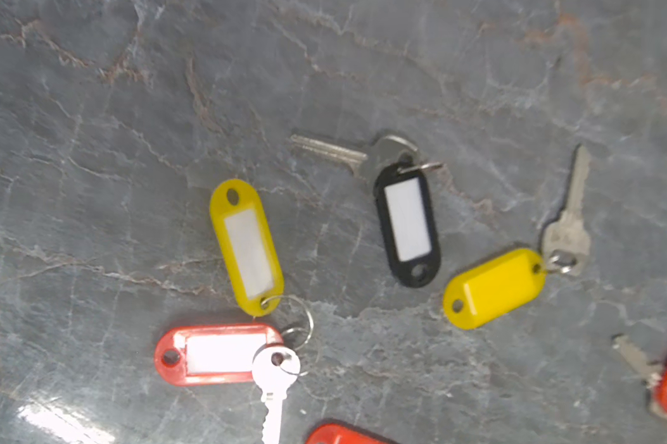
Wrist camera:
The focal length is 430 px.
Q1. How much is the width of the black-tagged key seen at (x=400, y=188)? [centimeters]
A1. 2.2 cm

Q2. In this image, is the yellow-tagged key seen at (x=501, y=283) narrower than 1 cm? Write 1 for yes and 0 for no.
A2. 0

Q3. The red-tagged key seen at (x=206, y=354) width? [centimeters]
A3. 2.1 cm

